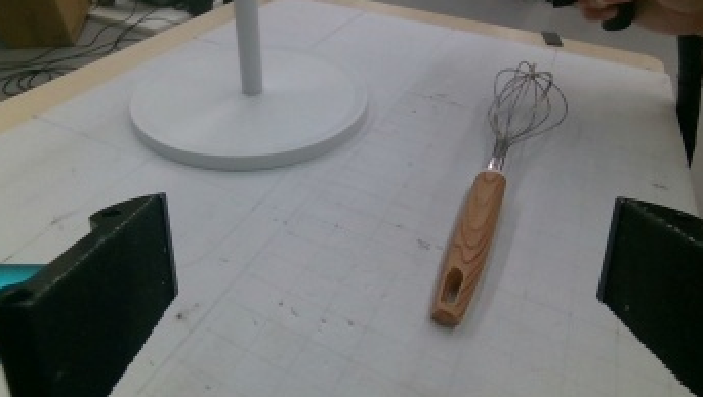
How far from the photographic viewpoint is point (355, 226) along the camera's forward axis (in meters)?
0.292

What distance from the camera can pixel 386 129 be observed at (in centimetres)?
38.3

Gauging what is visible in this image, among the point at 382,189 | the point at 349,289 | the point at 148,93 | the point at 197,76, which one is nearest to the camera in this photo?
the point at 349,289

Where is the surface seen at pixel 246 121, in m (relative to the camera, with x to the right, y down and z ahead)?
(-0.085, -0.063, 0.360)

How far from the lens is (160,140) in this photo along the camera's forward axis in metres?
0.334

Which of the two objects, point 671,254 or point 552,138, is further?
point 552,138

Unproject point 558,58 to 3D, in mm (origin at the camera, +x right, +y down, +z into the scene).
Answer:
(247, -168, 531)

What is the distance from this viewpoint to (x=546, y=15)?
2.539 meters

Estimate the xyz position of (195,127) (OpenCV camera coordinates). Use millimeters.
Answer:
(-124, -56, 349)

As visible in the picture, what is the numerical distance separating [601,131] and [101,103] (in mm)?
453

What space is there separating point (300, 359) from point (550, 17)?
280.5 cm

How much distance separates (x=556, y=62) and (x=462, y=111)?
0.619 feet

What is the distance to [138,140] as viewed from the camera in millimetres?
353

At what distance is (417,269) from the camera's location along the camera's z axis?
0.880ft

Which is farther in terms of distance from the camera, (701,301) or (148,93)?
(148,93)

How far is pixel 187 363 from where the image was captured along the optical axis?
21.5 centimetres

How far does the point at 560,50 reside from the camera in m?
0.553

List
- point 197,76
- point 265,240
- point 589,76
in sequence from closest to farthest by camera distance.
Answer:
point 265,240 → point 197,76 → point 589,76

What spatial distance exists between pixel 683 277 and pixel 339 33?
0.527m

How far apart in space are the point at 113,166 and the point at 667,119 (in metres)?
0.493

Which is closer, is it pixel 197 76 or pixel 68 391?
pixel 68 391

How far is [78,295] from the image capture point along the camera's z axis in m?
0.064

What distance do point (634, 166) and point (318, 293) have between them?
0.285m
